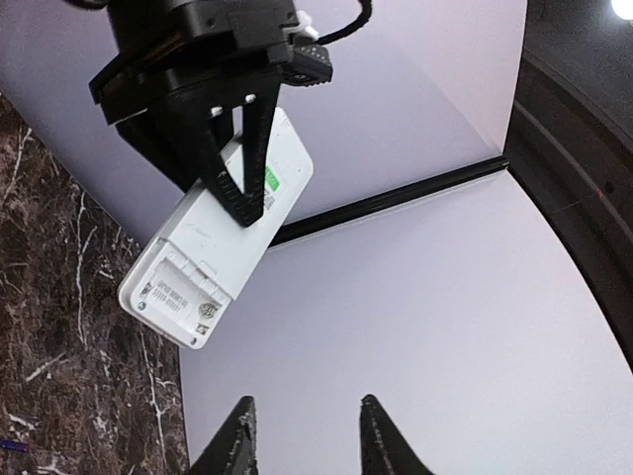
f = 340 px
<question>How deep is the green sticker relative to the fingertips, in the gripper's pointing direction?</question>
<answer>118 millimetres.</answer>
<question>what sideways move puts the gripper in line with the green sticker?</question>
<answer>Left by 21 millimetres.</answer>
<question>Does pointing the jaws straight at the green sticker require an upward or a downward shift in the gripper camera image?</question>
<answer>Up.</answer>
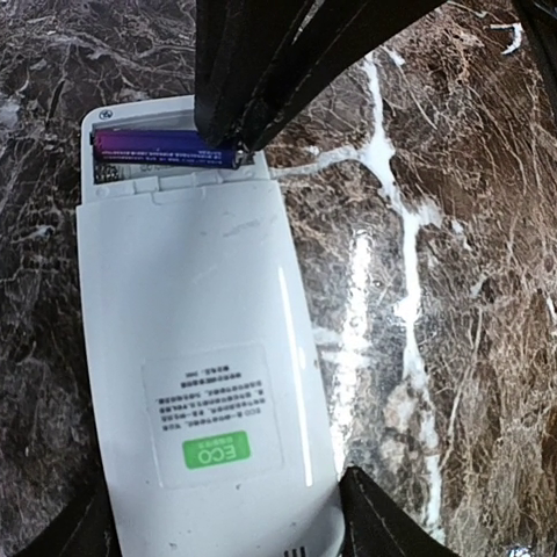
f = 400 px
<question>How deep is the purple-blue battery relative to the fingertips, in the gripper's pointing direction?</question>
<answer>46 millimetres.</answer>
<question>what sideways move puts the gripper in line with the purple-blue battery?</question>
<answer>Left by 16 millimetres.</answer>
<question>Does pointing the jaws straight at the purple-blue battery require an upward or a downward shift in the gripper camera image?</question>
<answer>Up.</answer>
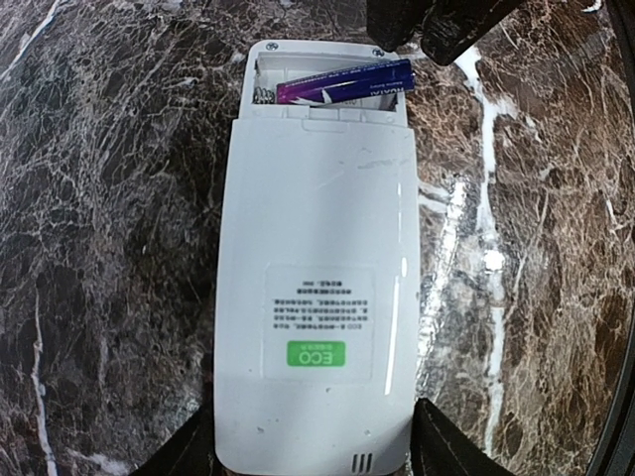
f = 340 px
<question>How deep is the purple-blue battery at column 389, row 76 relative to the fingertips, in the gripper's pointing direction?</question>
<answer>40 millimetres.</answer>
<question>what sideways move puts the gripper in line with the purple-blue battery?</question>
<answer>Right by 21 millimetres.</answer>
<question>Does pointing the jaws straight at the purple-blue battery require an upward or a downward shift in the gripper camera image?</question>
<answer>Up.</answer>
